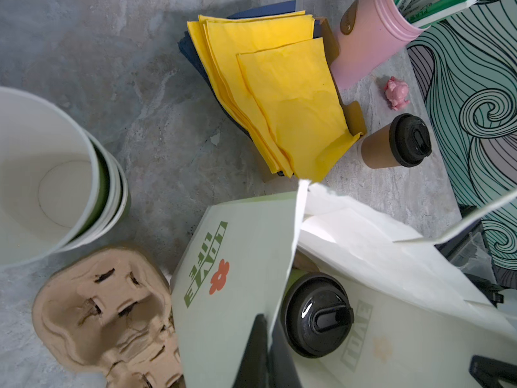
Is the claim 'the black lid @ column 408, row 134 is not on the left side of the photo' correct?

Yes.

Sweeping sideways from the photo's centre, which direction gets you to the edge without ever passing the black lid, right or left?

Left.

To bring the plush toy to the middle of the view, should the viewport pan right or left?

Right.

To protect a centred gripper from the plush toy, on which side should a bumper pad go, right or left?

Right.

